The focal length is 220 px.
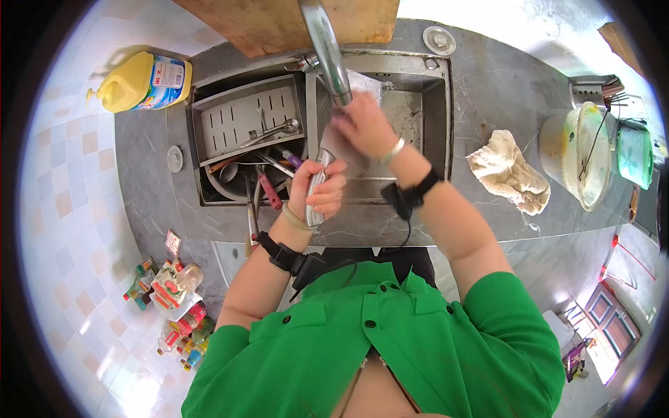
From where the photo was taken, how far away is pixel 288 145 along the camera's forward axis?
31.30 inches

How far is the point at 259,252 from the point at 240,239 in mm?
336

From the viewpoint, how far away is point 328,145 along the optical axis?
13.59 inches

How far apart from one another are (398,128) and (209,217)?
26.40 inches

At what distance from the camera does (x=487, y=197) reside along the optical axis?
49.7 cm

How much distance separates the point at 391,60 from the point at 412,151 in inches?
11.69

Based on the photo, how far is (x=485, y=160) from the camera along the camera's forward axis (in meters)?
0.423

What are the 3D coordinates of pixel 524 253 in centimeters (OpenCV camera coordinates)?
(176.3, 41.5, 157.1)

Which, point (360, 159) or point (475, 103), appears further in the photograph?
point (475, 103)

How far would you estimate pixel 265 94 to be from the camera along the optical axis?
548mm

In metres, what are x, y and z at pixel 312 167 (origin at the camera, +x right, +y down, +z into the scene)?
(-0.051, -0.063, 0.302)

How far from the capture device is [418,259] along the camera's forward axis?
23.89 inches

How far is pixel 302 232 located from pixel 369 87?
31.0cm

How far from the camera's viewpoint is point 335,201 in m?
0.310

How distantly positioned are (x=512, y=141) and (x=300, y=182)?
0.518 m

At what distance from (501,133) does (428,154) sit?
0.282 metres

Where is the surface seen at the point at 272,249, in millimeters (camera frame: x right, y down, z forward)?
(-119, 59, 318)

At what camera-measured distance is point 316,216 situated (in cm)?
31.4

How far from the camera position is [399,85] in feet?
2.049
